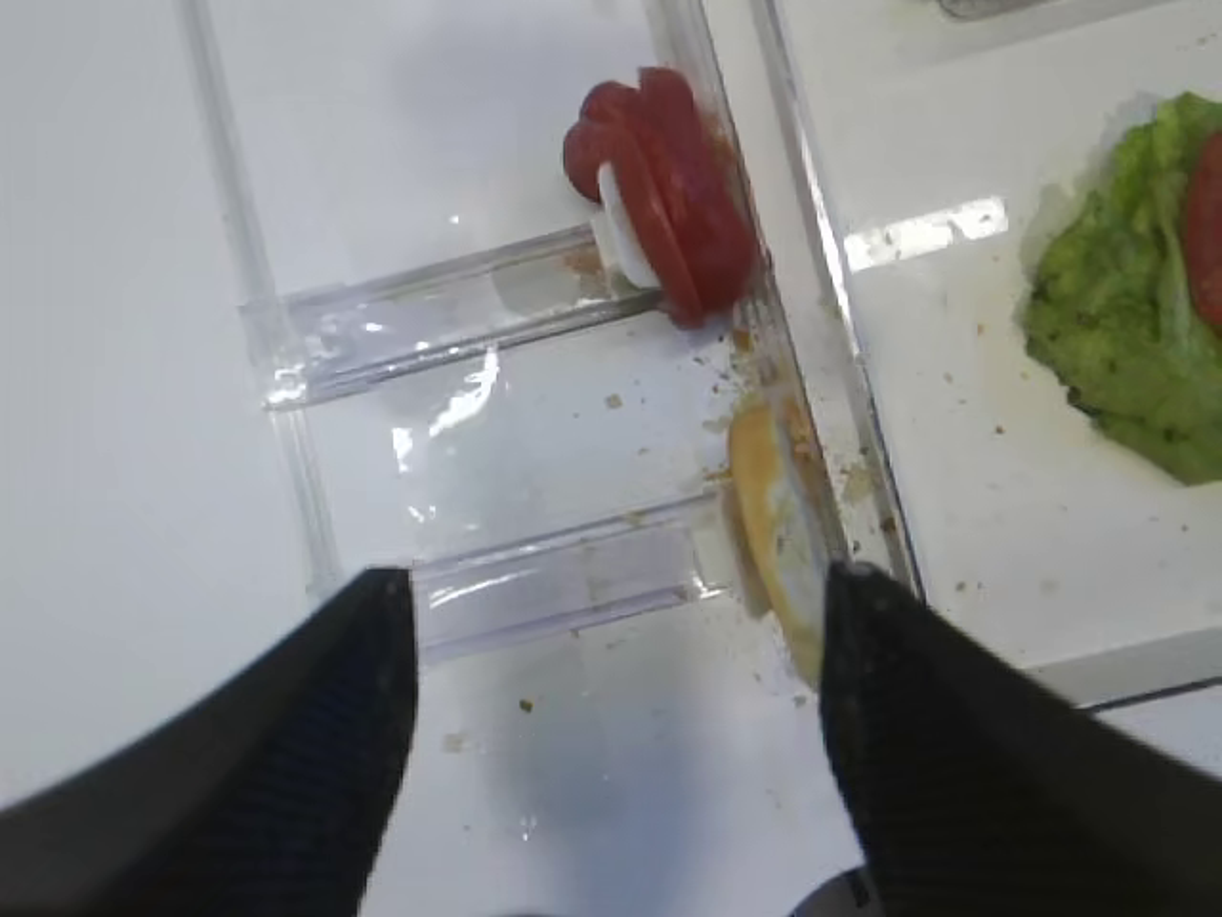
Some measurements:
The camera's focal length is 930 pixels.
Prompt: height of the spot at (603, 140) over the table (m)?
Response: 0.054 m

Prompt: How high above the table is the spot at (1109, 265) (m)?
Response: 0.032 m

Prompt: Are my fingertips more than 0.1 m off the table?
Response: yes

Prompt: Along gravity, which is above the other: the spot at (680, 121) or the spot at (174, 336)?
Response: the spot at (680, 121)

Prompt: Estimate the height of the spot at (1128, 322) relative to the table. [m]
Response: 0.029 m

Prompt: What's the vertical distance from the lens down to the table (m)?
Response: 0.326 m

